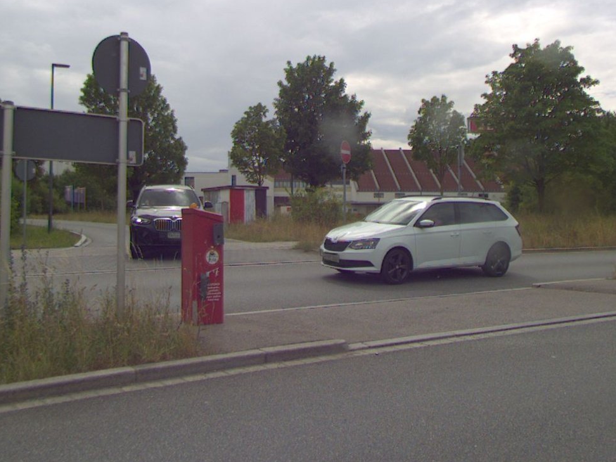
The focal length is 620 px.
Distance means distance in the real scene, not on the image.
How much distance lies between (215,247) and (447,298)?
12.5ft

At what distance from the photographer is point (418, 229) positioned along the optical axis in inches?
445

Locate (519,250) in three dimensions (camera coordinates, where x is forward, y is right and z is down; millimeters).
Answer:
(12561, 4154, 350)

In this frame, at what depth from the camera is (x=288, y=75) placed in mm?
45386

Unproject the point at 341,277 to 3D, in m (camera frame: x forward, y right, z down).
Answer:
(11.04, 0.57, 0.77)

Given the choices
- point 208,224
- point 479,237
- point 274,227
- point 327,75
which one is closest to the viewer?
point 208,224

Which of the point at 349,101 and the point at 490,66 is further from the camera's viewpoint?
the point at 349,101

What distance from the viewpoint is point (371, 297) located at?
29.1ft

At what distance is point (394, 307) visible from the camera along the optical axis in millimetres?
7863

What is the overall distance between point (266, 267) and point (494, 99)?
33160 mm

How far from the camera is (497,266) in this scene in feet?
42.8

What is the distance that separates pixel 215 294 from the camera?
6.61 m

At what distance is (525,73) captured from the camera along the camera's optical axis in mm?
39947

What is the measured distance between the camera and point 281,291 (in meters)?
9.52

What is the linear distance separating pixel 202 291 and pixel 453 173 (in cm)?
1274

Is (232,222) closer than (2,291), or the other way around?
(2,291)

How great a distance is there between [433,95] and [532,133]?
344 inches

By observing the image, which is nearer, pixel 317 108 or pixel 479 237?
pixel 479 237

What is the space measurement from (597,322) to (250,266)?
6.67m

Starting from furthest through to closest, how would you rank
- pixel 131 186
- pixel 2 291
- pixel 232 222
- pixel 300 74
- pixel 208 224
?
1. pixel 131 186
2. pixel 300 74
3. pixel 232 222
4. pixel 208 224
5. pixel 2 291

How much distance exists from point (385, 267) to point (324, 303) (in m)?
4.54

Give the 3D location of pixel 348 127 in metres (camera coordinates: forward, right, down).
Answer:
(44.22, 2.87, -7.11)

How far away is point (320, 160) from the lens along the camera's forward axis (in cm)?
4460
